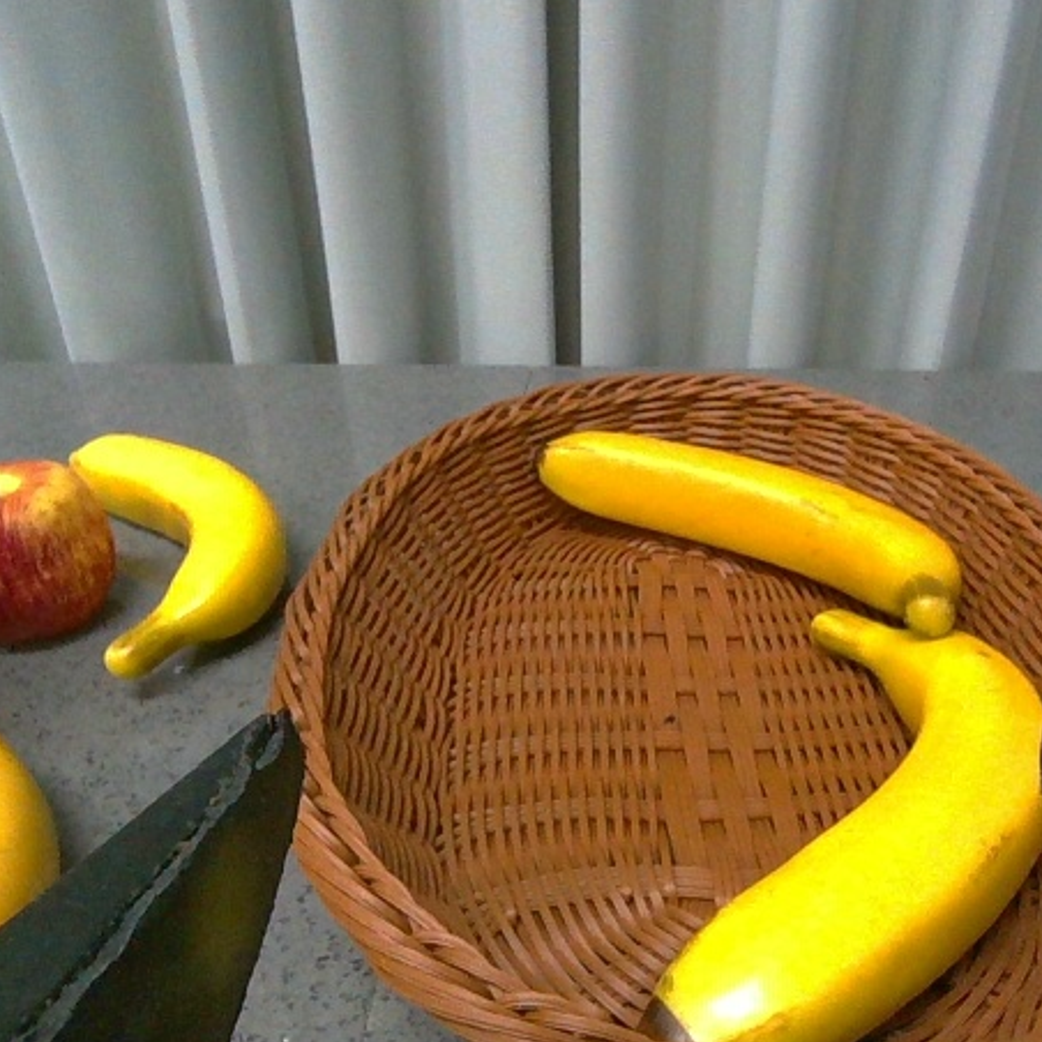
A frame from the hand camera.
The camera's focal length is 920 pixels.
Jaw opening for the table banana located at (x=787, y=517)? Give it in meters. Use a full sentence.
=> Measured across, the table banana located at (x=787, y=517) comes to 0.039 meters.
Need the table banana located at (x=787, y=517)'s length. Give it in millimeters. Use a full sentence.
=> Physically, the table banana located at (x=787, y=517) is about 175 millimeters in length.
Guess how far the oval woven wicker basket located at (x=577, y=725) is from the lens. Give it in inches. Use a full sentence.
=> The estimated depth of the oval woven wicker basket located at (x=577, y=725) from the camera is 12.3 inches.
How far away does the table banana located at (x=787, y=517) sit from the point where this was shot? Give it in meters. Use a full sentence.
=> From where the picture was taken, the table banana located at (x=787, y=517) is about 0.364 meters away.
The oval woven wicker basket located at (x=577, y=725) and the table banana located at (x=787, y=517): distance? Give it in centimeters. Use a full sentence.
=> In the real scene, the oval woven wicker basket located at (x=577, y=725) and the table banana located at (x=787, y=517) are separated by 12.1 centimeters, point to point.
